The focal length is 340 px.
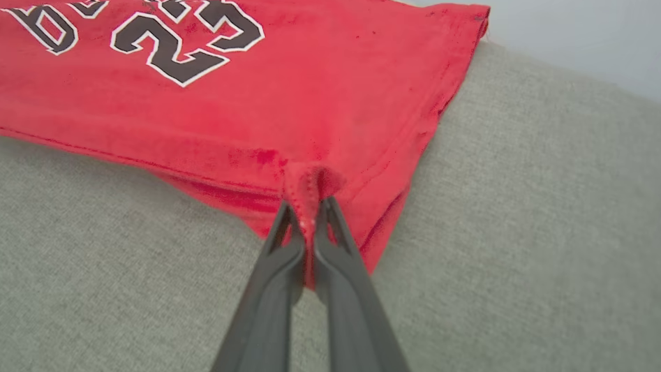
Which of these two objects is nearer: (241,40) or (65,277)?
(65,277)

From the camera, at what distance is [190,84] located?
0.211 meters

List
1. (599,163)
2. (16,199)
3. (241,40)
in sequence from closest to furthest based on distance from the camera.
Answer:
(16,199) → (599,163) → (241,40)

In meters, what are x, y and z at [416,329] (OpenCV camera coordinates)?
(0.038, 0.063, 0.154)

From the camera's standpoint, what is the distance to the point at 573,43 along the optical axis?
0.411 m

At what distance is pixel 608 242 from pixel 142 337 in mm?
235

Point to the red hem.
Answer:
(311, 190)

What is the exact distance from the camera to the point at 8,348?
13.8 cm

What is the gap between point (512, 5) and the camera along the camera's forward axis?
40.9cm

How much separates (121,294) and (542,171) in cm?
23.6

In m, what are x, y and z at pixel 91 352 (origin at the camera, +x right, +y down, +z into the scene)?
(-0.105, 0.074, 0.140)

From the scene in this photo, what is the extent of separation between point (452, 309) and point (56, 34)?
12.32 inches

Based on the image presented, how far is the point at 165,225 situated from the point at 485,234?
0.165 m

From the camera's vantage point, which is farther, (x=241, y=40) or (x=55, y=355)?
(x=241, y=40)

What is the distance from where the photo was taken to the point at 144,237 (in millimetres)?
166

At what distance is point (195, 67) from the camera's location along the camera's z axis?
0.729 feet

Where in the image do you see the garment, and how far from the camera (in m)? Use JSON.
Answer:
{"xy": [195, 75], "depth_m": 0.218}

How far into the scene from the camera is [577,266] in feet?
0.575

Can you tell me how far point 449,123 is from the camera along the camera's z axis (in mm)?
220
